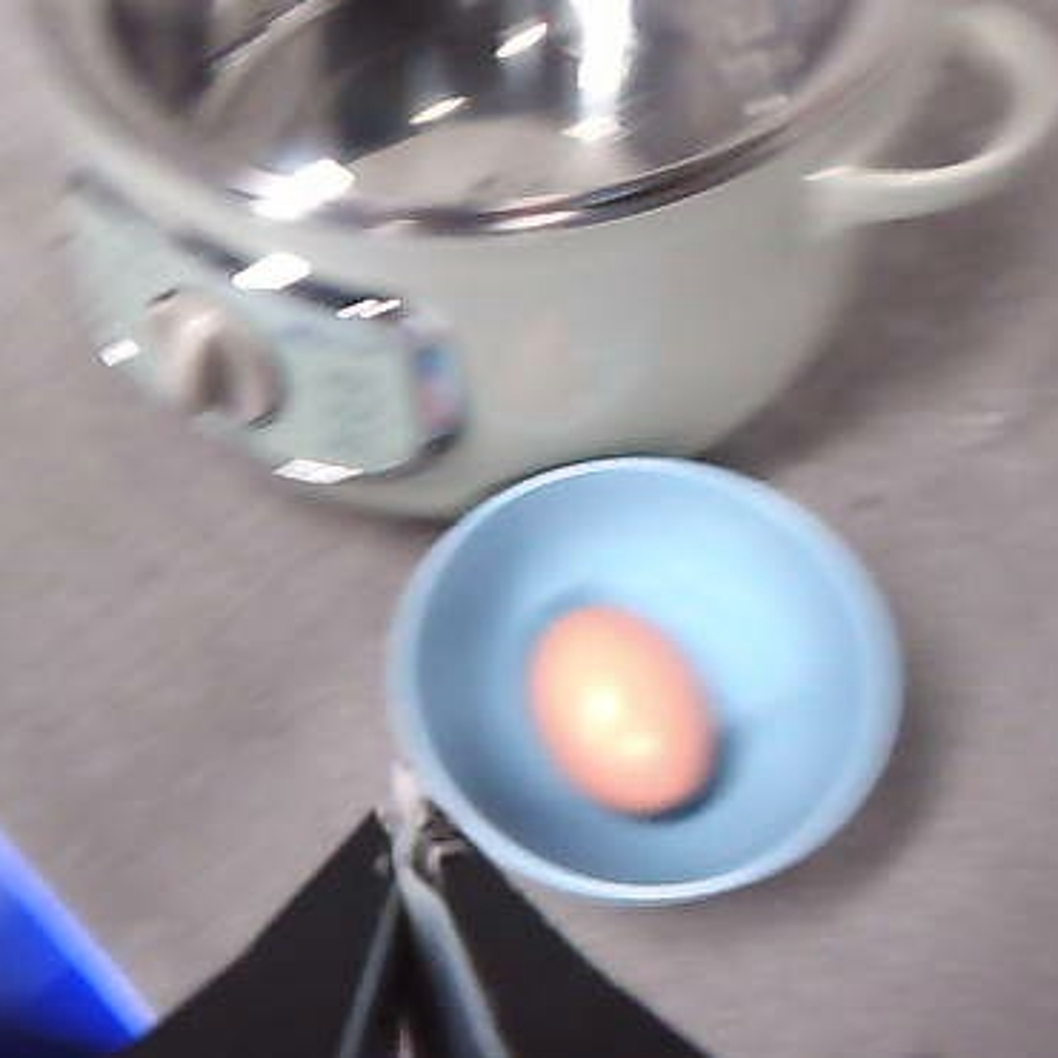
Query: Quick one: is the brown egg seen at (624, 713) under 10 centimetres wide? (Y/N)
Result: Y
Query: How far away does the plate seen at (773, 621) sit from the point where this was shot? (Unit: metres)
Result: Approximately 0.357 metres.
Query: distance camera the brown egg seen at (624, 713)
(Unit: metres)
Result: That's 0.335 metres.
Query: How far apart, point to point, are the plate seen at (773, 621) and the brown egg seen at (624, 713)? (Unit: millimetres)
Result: Just about 55 millimetres.
